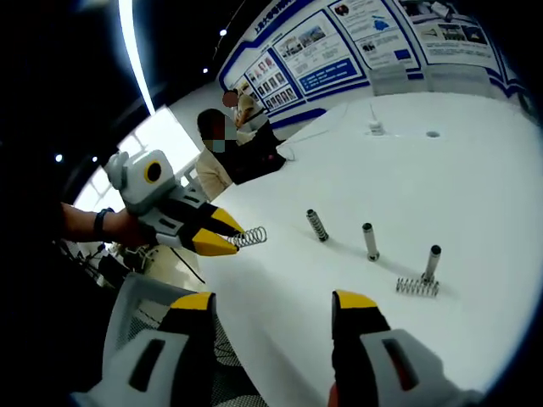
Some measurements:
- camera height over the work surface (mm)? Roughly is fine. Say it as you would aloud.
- two hundred two millimetres
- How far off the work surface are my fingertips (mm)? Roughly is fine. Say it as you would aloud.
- ninety-five millimetres
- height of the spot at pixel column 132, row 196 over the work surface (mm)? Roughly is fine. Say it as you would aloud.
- two hundred nineteen millimetres
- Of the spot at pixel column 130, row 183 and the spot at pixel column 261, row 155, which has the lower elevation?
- the spot at pixel column 261, row 155
